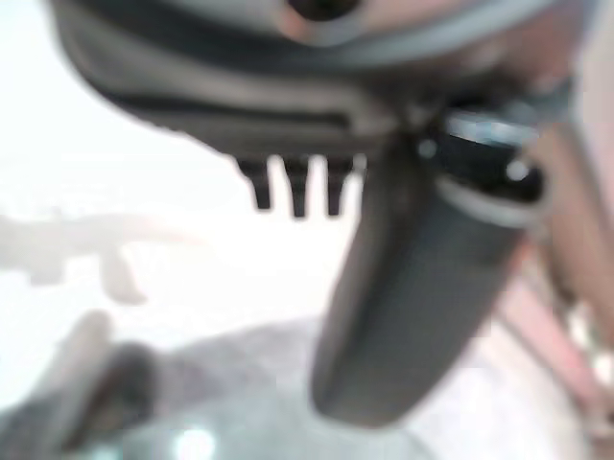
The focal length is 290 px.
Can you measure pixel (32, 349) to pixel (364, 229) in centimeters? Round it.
28
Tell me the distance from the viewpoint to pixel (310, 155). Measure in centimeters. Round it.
7
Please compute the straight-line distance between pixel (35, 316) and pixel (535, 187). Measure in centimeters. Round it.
32
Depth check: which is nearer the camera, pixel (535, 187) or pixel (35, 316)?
pixel (535, 187)
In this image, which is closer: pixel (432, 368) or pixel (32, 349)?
pixel (432, 368)
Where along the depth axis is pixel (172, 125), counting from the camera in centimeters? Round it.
6
